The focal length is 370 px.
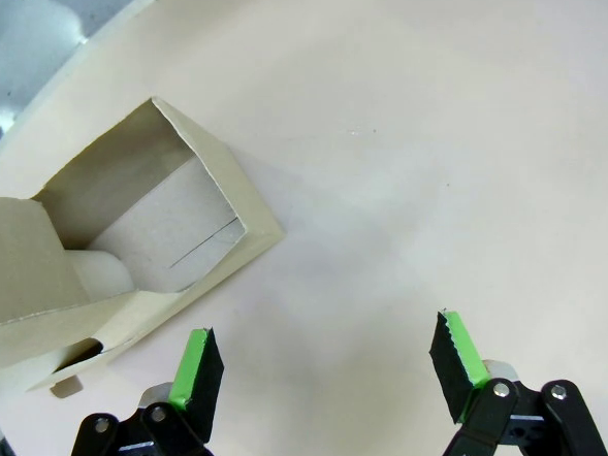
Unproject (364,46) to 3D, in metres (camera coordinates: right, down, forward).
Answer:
(0.044, -0.131, 0.246)

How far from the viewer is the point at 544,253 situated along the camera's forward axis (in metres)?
0.217

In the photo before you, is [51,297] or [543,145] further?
[543,145]

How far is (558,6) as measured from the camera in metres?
0.225

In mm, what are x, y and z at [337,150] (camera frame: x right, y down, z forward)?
(22, -52, 244)

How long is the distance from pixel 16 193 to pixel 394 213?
34.2 cm

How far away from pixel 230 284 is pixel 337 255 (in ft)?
0.243

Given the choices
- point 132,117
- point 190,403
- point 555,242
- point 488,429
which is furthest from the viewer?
point 555,242

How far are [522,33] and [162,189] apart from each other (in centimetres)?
30.2

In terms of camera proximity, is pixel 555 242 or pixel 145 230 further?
pixel 145 230

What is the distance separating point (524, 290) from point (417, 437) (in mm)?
124

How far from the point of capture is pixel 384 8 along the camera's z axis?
0.247 m

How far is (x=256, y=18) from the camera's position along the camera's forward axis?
0.261 meters

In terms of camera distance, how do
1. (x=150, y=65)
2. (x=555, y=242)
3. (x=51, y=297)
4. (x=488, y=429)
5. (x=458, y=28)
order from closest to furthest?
(x=488, y=429) → (x=51, y=297) → (x=555, y=242) → (x=458, y=28) → (x=150, y=65)

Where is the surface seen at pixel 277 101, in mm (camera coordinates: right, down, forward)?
(-19, -89, 253)

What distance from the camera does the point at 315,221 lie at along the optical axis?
9.54 inches

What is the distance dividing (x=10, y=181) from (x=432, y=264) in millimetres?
384

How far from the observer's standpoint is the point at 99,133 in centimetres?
27.4

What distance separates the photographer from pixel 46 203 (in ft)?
0.601

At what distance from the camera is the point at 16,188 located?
0.287 meters

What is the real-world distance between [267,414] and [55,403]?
210mm

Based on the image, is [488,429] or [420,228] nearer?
[488,429]

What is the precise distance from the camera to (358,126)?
0.243 metres
